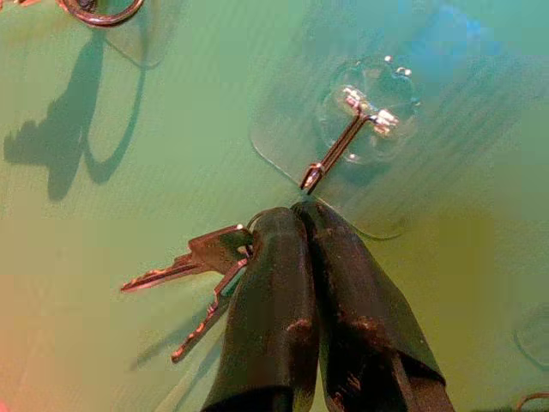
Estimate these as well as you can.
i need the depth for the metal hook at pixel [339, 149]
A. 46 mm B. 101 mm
B
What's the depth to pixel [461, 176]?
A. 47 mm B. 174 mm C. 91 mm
C
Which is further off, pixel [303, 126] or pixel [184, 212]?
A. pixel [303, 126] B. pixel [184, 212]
B
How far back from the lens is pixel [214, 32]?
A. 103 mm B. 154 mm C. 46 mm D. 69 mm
A
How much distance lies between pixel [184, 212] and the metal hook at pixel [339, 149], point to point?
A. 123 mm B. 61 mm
B
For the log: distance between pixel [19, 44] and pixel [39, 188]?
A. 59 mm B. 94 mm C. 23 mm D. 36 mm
A
